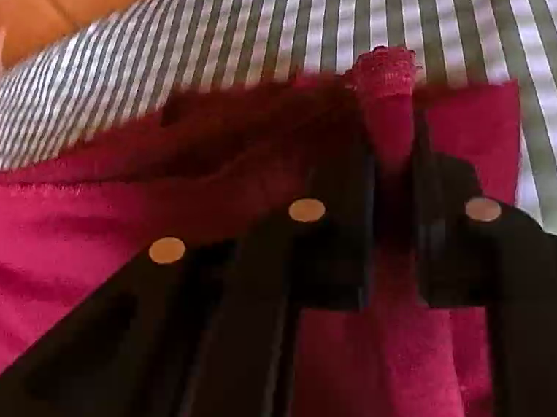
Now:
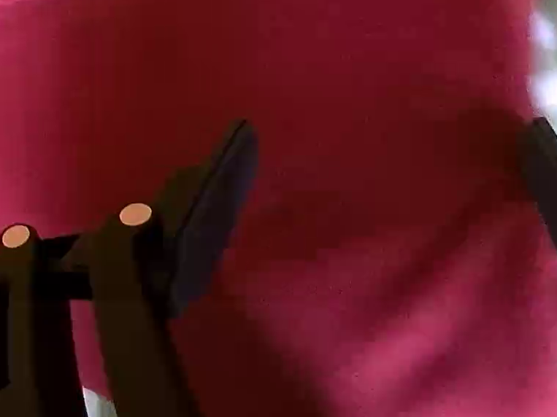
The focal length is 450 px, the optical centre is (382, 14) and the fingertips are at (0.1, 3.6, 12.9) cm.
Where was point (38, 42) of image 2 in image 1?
[111, 182]
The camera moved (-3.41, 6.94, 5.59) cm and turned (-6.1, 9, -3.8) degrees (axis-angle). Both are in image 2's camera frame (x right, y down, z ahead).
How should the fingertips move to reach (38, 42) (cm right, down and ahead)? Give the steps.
Same point in image 1: (111, 182)
Lens distortion: too large to triangulate
Depth ≈ 22.9 cm
Right of the camera ≈ -22.3 cm
Down from the camera ≈ 1.8 cm
From the fingertips = (right, down, depth) - fingertips = (-22.3, 1.8, 22.9) - (0.1, 3.6, 12.9) = (-22.4, -1.8, 10.0) cm
Would the fingertips close on that exact spot? no
